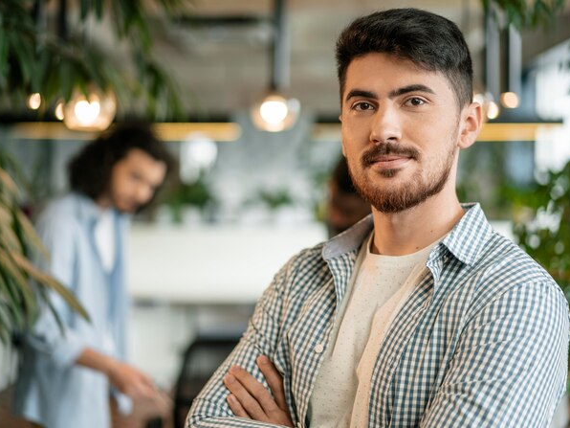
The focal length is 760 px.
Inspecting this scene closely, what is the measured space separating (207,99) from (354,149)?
10.5m

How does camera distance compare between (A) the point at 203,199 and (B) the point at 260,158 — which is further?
(B) the point at 260,158

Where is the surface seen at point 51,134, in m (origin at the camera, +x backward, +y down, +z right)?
(-7.19, -0.75, -2.22)

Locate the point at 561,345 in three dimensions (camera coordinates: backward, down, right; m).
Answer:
(-1.19, 0.21, 0.43)

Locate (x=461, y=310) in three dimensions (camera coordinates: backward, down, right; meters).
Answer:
(-1.20, 0.15, 0.28)

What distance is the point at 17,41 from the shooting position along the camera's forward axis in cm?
187

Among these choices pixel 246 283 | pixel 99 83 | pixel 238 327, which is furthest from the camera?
pixel 246 283

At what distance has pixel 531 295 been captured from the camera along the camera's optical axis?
3.80 ft

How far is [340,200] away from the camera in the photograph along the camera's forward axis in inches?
107

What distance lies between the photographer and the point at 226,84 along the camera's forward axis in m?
11.3

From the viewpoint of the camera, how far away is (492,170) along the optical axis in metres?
9.54

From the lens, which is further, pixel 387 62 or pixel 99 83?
pixel 99 83

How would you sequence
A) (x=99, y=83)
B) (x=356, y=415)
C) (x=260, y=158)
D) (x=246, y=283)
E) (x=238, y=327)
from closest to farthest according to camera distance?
(x=356, y=415) < (x=99, y=83) < (x=238, y=327) < (x=246, y=283) < (x=260, y=158)

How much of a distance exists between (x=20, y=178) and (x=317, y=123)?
411cm

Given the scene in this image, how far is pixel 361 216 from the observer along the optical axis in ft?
8.62

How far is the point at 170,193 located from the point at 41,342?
4.34 meters

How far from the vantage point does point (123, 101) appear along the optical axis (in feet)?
7.10

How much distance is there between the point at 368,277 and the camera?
1.41 meters

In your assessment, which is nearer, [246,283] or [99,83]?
[99,83]

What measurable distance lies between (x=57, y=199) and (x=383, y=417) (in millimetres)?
1963

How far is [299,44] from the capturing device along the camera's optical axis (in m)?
8.86

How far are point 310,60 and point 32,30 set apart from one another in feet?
26.6

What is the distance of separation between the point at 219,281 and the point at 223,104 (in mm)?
5849
